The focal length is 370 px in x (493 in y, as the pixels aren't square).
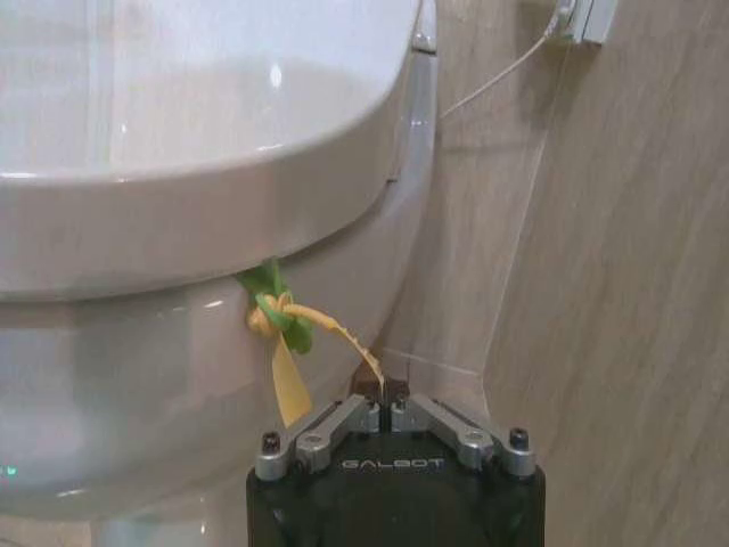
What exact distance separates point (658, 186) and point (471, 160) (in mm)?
374

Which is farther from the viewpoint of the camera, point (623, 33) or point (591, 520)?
point (623, 33)

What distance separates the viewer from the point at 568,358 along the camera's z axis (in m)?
0.498

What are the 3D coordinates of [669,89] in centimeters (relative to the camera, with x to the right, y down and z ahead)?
(33.0, -15.4, 40.2)

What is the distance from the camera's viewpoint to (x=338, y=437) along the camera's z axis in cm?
13.5

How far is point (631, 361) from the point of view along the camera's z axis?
0.382m

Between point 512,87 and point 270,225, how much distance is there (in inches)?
26.42

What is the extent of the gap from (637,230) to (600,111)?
0.640 ft

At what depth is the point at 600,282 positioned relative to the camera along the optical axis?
0.461m

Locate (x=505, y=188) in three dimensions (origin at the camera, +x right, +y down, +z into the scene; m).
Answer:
(0.271, -0.133, 0.735)

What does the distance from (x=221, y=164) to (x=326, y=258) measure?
0.299 feet

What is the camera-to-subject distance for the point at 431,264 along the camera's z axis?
0.791 meters

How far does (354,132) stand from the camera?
0.738 feet

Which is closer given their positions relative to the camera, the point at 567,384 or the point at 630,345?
the point at 630,345

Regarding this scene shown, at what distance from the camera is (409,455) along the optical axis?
5.05 inches

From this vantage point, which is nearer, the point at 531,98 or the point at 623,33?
the point at 623,33

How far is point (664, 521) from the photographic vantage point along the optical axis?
0.308 m
